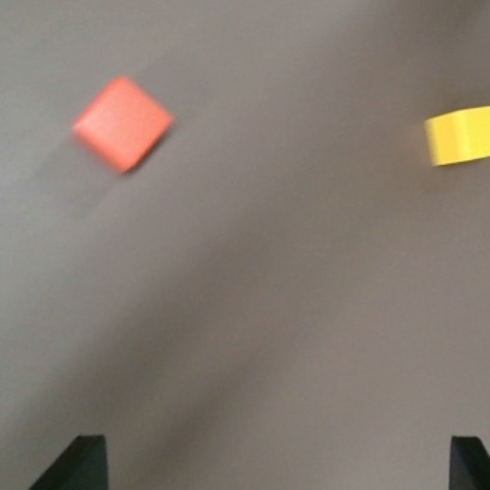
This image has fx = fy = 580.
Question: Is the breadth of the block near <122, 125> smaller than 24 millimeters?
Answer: no

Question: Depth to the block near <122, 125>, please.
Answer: 430 millimeters

